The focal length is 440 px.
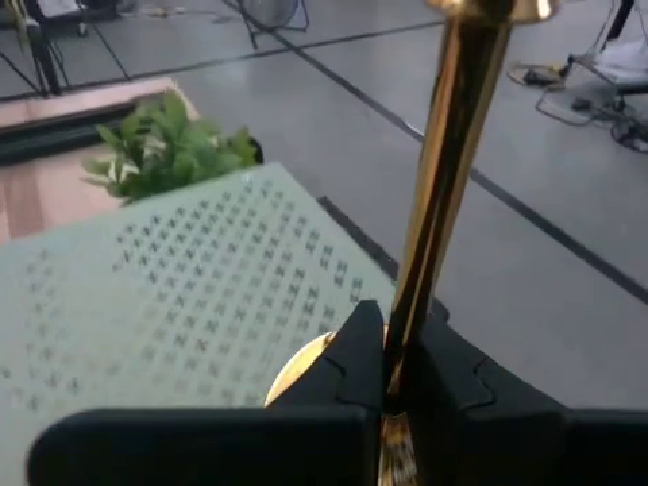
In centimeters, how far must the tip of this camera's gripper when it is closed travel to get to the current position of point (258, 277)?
14.7

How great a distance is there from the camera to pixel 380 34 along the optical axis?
3225 millimetres

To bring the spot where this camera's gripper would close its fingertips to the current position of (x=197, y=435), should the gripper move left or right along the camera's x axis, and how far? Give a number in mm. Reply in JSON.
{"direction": "left", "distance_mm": 27}

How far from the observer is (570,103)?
2.364 metres

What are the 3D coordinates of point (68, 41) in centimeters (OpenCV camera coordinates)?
(-166.2, -131.5, 295.1)

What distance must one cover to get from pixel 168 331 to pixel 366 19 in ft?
12.253

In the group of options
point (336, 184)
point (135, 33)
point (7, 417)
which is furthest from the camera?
point (135, 33)

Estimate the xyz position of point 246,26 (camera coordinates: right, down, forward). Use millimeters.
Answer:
(-565, -1588, 3256)

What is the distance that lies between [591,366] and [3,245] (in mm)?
1388

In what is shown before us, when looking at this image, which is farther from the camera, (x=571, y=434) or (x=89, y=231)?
(x=89, y=231)

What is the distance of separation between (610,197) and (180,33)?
288.7cm

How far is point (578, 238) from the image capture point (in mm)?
1596

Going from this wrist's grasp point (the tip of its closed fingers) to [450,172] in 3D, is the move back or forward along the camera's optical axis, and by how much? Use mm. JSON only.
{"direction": "back", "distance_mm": 50}

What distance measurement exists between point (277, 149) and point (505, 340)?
1.298 meters

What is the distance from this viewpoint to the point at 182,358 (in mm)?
209

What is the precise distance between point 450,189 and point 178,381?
0.176m

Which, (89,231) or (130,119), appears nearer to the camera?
(89,231)

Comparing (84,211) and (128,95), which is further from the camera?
(128,95)

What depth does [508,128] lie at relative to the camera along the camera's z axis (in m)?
2.185

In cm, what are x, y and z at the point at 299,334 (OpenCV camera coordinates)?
(-1.2, 4.5, 21.8)

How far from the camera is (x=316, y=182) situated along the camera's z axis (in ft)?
6.098

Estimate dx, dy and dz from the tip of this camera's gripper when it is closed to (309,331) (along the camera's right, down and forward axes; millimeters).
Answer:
(-24, 25, 111)

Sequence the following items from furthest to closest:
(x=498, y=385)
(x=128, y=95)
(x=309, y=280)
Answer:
(x=128, y=95)
(x=309, y=280)
(x=498, y=385)

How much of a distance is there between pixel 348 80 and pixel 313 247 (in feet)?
8.414

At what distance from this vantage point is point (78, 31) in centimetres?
306.9

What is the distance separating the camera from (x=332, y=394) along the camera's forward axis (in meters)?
0.063

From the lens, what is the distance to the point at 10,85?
2406 millimetres
